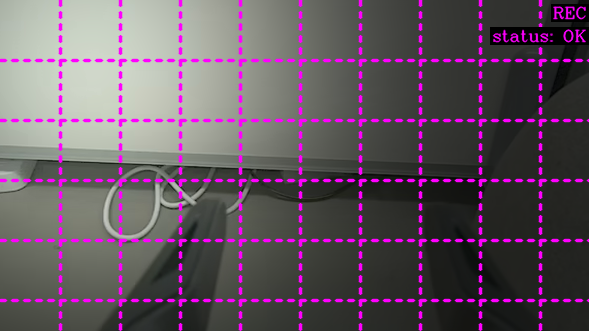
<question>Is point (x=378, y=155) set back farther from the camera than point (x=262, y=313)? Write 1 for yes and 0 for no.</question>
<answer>1</answer>
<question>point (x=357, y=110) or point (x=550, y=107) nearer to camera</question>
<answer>point (x=550, y=107)</answer>
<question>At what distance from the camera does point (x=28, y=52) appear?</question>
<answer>63 centimeters</answer>
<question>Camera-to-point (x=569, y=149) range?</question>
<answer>25 centimeters</answer>
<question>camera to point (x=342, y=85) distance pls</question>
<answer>60 centimeters</answer>
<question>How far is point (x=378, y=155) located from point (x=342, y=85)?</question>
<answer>11 centimeters</answer>
